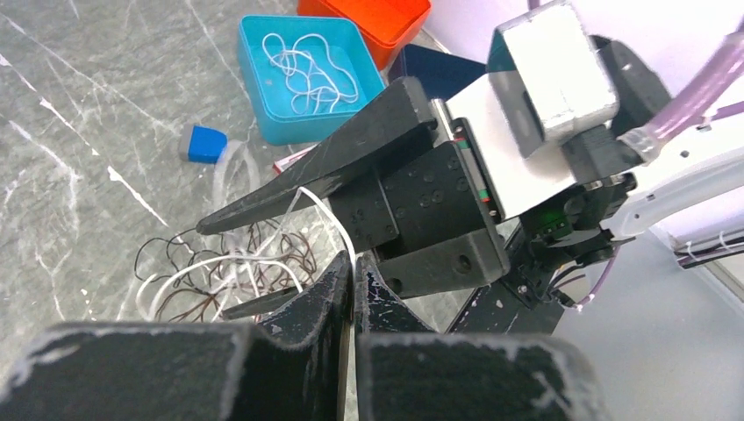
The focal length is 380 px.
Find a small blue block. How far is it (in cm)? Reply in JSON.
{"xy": [203, 144], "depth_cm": 46.6}
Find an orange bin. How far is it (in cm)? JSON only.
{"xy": [389, 19], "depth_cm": 72.7}
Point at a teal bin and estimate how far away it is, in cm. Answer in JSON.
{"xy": [290, 126], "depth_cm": 49.6}
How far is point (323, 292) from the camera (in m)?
0.10
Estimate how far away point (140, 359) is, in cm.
3.2
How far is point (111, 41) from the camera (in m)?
0.51
